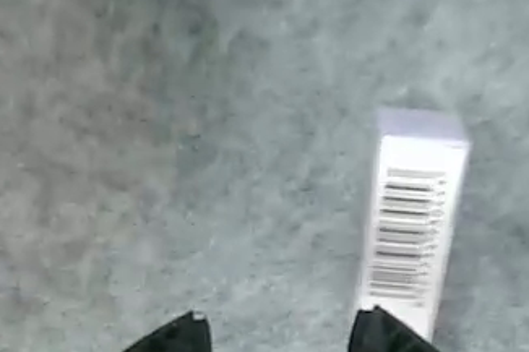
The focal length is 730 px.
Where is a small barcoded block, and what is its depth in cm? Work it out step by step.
Position in the image: (414, 211)
Edge pixels: (367, 216), (451, 227)
Span in the image = √((451 − 367)² + (227 − 216)²) = 85 px
Real span ≈ 1.6 cm
Depth = focal length × real span ÷ span in the image = 730 × 1.6 ÷ 85 = 13.7 cm
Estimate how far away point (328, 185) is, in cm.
15.0
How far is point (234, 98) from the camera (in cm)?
14.2
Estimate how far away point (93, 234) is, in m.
0.160
